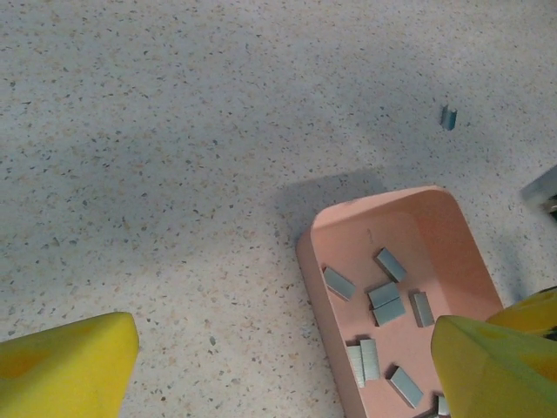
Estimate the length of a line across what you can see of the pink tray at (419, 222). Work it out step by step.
Actual size ~ 15.3 cm
Edges: (373, 196), (434, 394)
Size in the image = sqrt((434 - 373)**2 + (394 - 196)**2) = 207 px
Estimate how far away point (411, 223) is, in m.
0.291
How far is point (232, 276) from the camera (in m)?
0.231
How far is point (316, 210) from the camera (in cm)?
26.8
